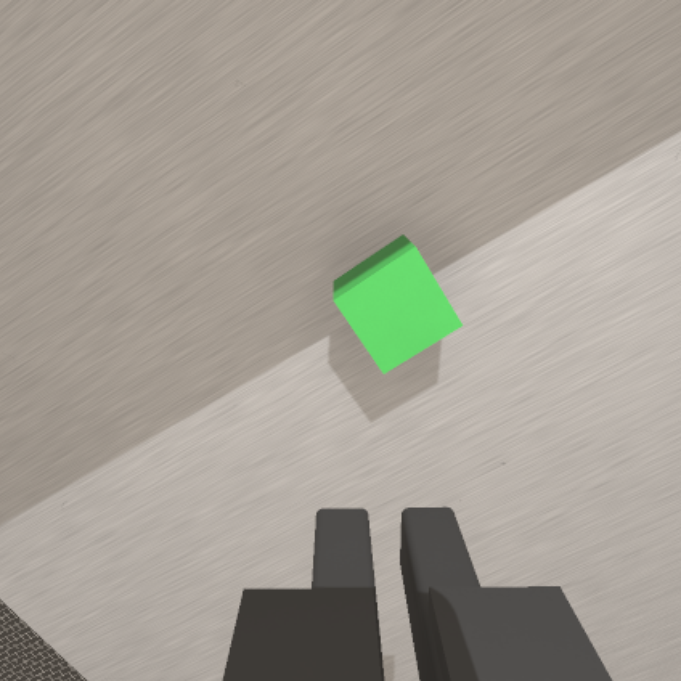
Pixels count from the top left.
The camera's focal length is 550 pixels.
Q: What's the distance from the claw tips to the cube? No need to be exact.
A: 9 centimeters
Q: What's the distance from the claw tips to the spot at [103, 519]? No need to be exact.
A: 18 centimeters
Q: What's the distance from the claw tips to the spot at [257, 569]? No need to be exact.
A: 17 centimeters
